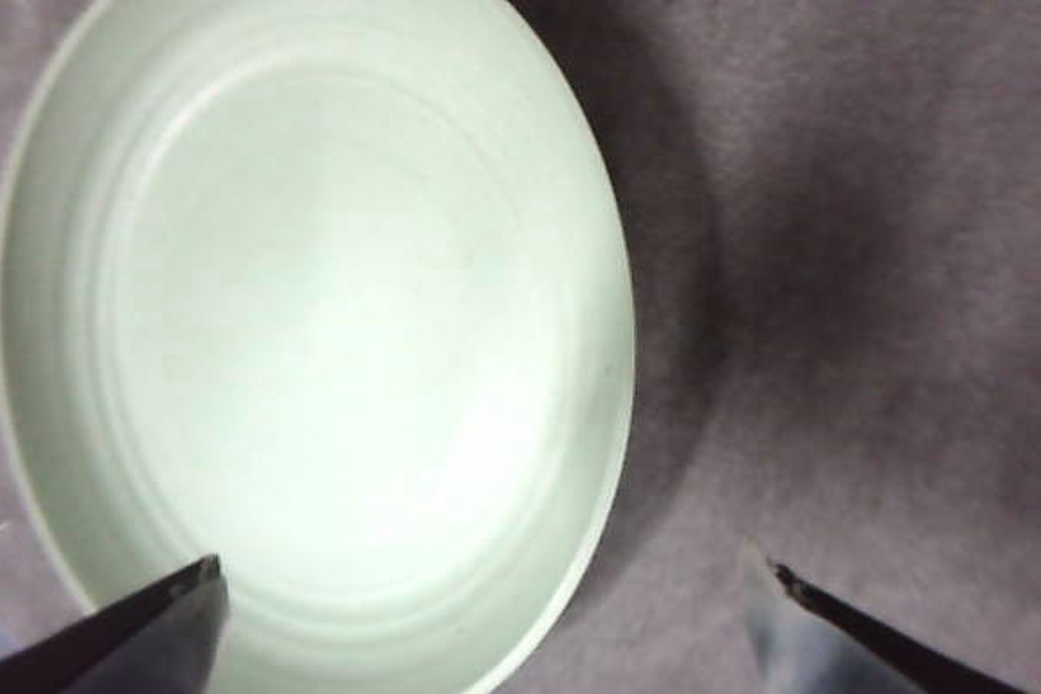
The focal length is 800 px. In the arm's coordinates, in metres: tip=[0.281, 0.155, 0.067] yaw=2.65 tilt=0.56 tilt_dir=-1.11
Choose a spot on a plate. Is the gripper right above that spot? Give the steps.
Plate: at (317, 354)
Going straight down, the gripper lands at: (573, 535)
Gap right in the picture ≈ -0.079 m
Gap up in the picture ≈ 0.039 m
Picture right, in the arm's axes = (cos(yaw), sin(yaw)) = (cos(2.65), sin(2.65)) = (-0.882, 0.472)
Picture up, in the arm's axes = (-sin(yaw), cos(yaw)) = (-0.472, -0.882)
Move = gap right * picture right + gap up * picture up = -0.079 * (-0.882, 0.472) + 0.039 * (-0.472, -0.882) = (0.051, -0.072) m
New position = tip + move = (0.281, 0.155) + (0.051, -0.072) = (0.332, 0.083) m
Distance to move = sqrt(0.051^2 + (-0.072)^2) = 0.088 m
Lined up (within 0.02 m)? 0.088 >= 0.02, so no
